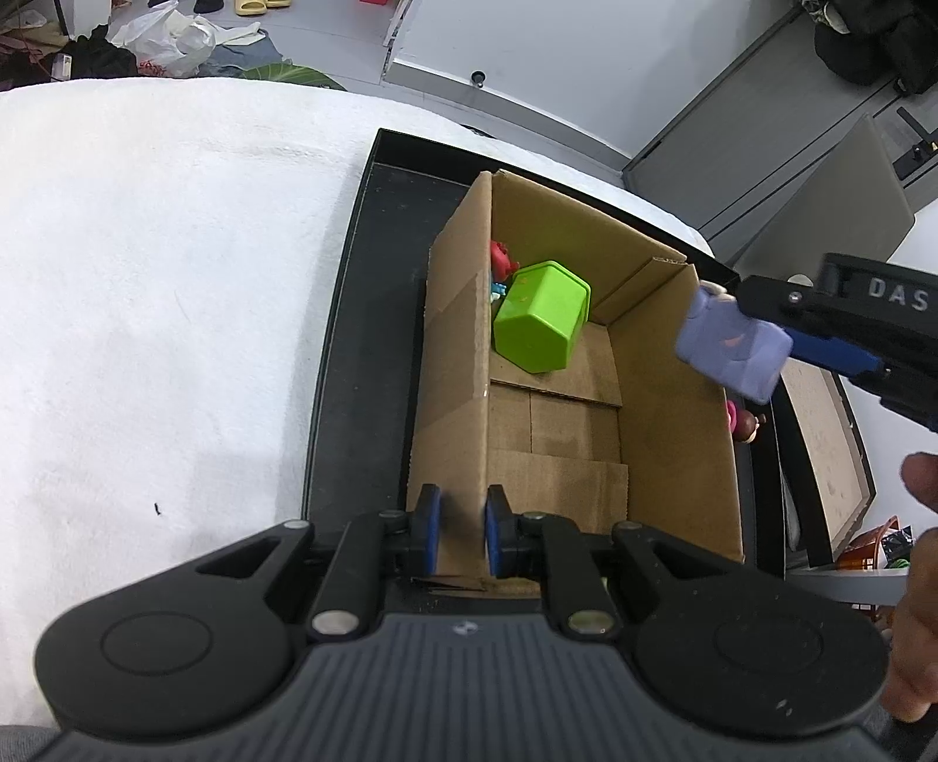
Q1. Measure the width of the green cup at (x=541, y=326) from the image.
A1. About 5 cm.

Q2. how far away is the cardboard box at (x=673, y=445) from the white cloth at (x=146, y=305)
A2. About 33 cm.

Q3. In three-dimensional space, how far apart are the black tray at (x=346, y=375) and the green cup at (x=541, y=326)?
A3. About 11 cm.

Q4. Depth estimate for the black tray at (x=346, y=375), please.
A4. About 24 cm.

